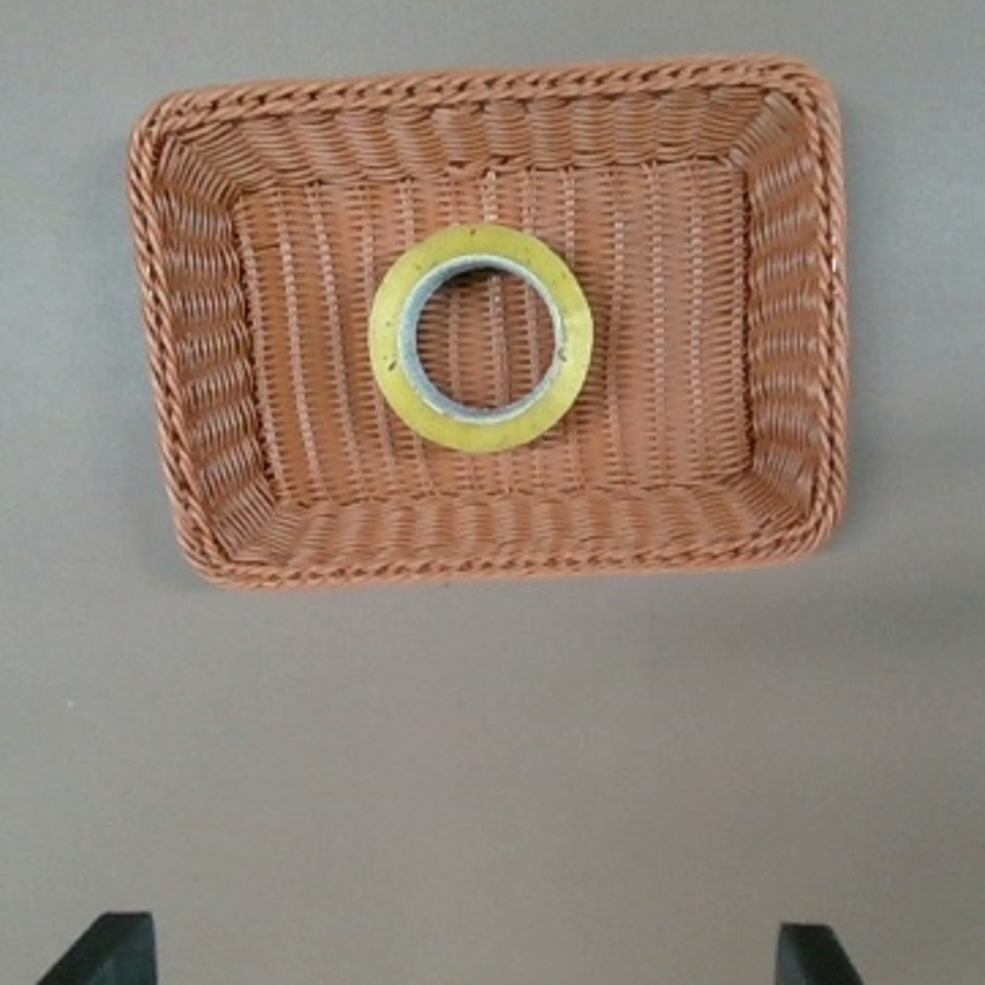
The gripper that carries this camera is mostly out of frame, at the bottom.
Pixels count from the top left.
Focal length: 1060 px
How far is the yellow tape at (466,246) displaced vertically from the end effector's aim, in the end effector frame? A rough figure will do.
196 millimetres up
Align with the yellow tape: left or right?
Left
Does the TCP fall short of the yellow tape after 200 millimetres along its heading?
Yes
